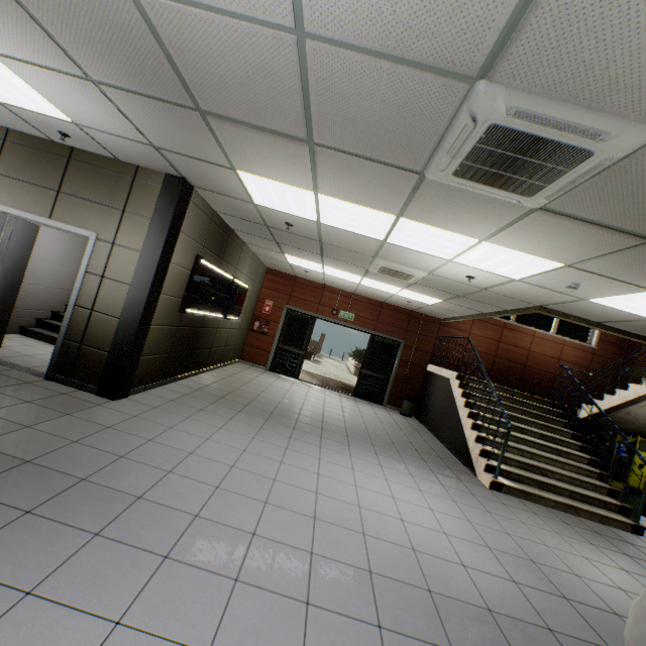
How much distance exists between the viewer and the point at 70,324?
459cm

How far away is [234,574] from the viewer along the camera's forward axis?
7.25ft

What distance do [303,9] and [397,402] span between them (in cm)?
1020

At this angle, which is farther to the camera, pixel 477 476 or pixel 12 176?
pixel 477 476

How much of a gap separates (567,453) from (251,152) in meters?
8.05

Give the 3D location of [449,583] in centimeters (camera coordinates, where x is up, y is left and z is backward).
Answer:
(-225, -109, -278)

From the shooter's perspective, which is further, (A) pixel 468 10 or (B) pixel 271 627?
(B) pixel 271 627

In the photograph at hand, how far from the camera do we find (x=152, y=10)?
1.91 meters

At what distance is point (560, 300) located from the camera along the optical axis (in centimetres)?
500

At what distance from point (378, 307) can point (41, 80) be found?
9033 mm

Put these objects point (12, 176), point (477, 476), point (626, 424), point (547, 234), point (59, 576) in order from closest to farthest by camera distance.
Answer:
point (59, 576)
point (547, 234)
point (12, 176)
point (477, 476)
point (626, 424)

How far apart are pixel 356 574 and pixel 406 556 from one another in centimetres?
68

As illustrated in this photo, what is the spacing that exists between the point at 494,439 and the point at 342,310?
5.95 m

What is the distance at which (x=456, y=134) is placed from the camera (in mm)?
2107

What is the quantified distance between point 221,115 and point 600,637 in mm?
5432

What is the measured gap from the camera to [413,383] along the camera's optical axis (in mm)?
10594

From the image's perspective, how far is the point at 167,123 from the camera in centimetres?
319

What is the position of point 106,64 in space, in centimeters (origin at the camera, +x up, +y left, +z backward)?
(204, 170, -254)

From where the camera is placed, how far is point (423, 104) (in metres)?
2.00

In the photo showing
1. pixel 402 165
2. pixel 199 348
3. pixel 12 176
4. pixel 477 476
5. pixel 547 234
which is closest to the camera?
pixel 402 165

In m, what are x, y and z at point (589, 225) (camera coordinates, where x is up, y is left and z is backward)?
(0.83, -2.28, -2.76)

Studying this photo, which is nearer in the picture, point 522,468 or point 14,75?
point 14,75

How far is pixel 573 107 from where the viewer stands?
171 cm
